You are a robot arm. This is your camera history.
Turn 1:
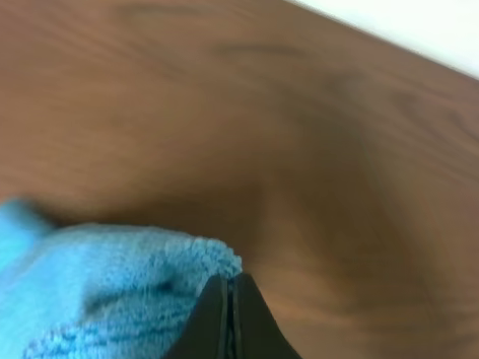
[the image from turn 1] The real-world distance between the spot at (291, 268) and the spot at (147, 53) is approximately 0.249 metres.
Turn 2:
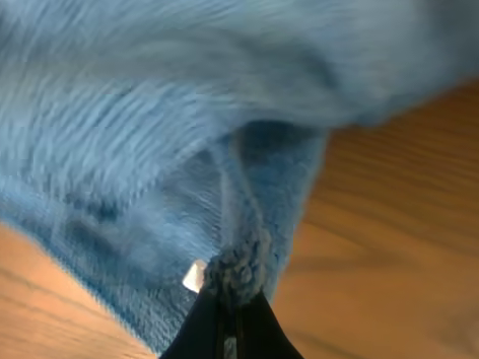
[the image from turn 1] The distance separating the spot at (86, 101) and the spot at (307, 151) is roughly 0.217 metres.
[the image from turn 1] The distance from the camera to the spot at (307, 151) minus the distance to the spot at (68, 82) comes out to 0.053 metres.
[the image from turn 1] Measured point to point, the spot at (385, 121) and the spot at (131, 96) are 0.280 metres apart.
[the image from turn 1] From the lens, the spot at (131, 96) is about 0.303 metres away.
